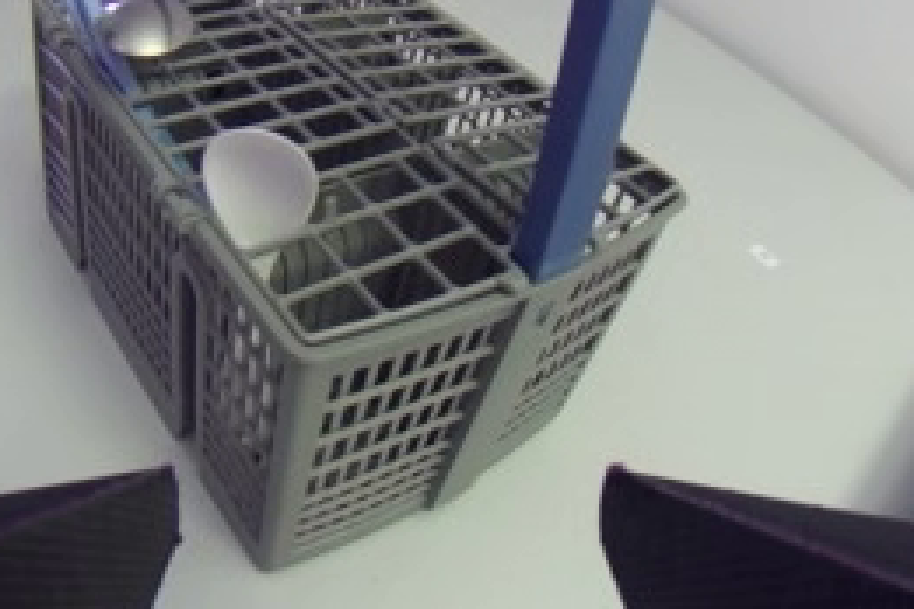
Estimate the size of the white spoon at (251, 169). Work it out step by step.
Physical size ≈ 2.9 cm
Endpoints: (228, 131), (293, 239)
Size in the image = √((293 − 228)² + (239 − 131)²) = 126 px
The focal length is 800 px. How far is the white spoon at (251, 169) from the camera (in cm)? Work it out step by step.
Depth = focal length × physical size ÷ size in the image = 800 × 2.9 ÷ 126 = 18.4 cm
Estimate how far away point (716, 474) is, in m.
0.317
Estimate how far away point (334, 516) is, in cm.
23.8
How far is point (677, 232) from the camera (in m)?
0.446
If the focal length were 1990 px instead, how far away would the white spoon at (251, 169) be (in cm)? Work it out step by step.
Depth = focal length × physical size ÷ size in the image = 1990 × 2.9 ÷ 126 = 45.8 cm
